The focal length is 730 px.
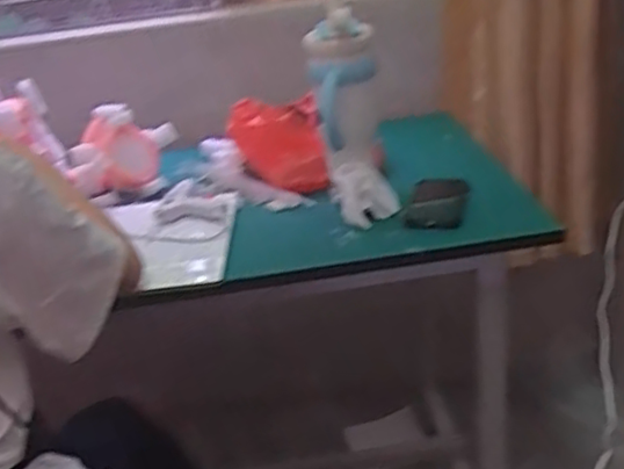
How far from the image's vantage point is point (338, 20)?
100.5 centimetres

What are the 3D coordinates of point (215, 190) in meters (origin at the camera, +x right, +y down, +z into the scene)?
(-0.164, -0.074, 1.230)

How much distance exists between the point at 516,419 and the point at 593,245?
0.513 meters

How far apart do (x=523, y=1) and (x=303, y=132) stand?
564 millimetres

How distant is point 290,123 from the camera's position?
1.166m

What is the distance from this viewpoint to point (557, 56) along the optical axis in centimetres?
144.6

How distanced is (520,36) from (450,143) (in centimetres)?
31.7

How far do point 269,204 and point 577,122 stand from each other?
722mm

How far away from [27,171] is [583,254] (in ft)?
3.984

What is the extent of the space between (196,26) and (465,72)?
60.5 cm

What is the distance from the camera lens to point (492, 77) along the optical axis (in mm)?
1535

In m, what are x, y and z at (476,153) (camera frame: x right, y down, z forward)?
(0.299, -0.147, 1.332)

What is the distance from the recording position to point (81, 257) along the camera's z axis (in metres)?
0.789

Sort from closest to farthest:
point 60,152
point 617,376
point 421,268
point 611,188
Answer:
point 421,268
point 60,152
point 611,188
point 617,376

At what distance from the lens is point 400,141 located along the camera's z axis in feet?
4.039

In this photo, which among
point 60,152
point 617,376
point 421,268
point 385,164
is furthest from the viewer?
point 617,376

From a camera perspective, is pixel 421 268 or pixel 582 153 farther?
pixel 582 153

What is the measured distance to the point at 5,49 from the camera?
155.5 centimetres

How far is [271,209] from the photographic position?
1155mm

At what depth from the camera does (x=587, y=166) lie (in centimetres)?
152.1

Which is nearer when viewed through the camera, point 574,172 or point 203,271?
point 203,271

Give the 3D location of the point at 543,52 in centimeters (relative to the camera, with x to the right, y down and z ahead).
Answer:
(45.9, -36.0, 145.1)

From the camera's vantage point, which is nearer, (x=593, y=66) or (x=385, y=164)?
(x=385, y=164)
